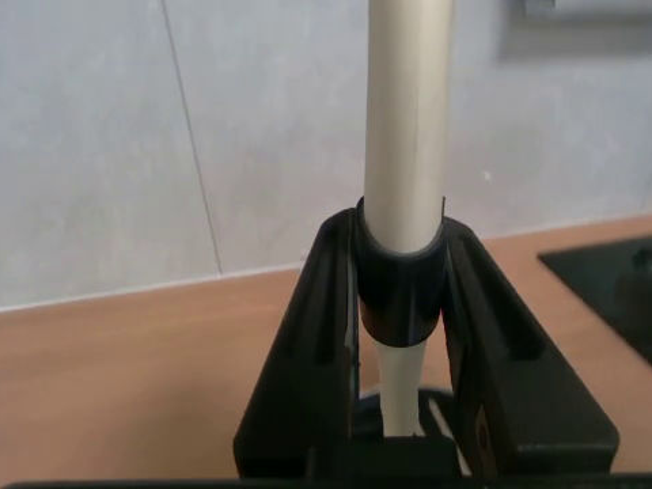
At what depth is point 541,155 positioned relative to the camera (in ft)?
2.359

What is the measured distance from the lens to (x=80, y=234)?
628 mm

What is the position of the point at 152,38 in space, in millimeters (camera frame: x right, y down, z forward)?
(-197, -236, 519)

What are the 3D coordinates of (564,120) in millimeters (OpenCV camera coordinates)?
(396, -207, 691)

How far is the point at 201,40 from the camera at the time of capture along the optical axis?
0.529 meters

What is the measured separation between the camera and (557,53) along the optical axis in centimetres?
62.7

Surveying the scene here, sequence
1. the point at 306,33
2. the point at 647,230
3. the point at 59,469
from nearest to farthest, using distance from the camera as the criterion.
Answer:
the point at 59,469
the point at 306,33
the point at 647,230

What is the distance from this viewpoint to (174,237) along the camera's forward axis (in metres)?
0.660

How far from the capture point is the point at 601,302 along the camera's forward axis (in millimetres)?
618

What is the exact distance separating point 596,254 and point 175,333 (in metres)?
0.682

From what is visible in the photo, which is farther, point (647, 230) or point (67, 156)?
point (647, 230)

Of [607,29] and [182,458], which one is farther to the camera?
[607,29]

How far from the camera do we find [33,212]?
599 mm

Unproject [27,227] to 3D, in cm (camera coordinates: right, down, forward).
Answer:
(-39.2, -2.2, 60.8)

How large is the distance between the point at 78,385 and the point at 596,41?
0.843 meters

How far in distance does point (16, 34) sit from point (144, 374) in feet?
1.293

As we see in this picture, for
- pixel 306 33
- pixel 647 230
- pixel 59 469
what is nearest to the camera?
pixel 59 469

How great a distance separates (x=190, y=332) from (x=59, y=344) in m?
0.156

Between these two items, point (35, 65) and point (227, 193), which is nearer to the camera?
point (35, 65)

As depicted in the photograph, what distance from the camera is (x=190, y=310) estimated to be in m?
0.615

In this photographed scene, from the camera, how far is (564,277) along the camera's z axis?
66.4 centimetres

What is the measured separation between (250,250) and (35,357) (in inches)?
11.91

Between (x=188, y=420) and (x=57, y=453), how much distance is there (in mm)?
121
